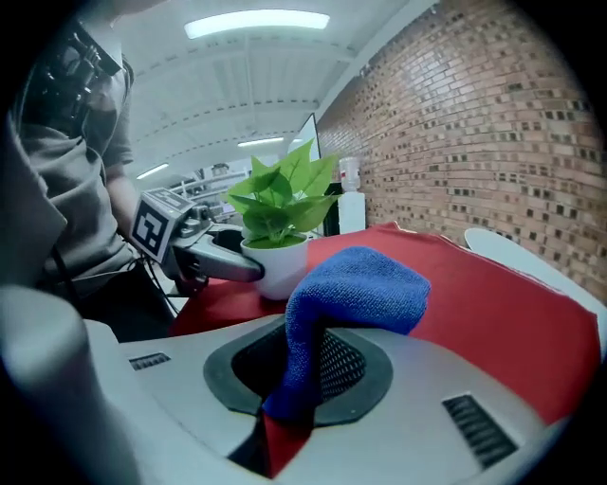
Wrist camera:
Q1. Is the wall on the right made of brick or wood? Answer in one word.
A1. Brick

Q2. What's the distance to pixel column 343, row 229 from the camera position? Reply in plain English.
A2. Pixel column 343, row 229 appears at a camera distance of 2.12 m.

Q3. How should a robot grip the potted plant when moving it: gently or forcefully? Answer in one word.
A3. Gently

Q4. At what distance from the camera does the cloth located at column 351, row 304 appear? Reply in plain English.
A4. From the lens, the cloth located at column 351, row 304 is about 0.08 m away.

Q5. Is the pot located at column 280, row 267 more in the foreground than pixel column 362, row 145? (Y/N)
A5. Y.

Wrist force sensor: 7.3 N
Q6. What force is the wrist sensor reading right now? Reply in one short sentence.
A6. The wrist force sensor reads 7.3 N.

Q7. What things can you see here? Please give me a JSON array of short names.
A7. ["potted plant", "blue cloth", "red tablecloth", "gripper with a black-and-white marker", "person", "brick wall", "ceiling lights"]

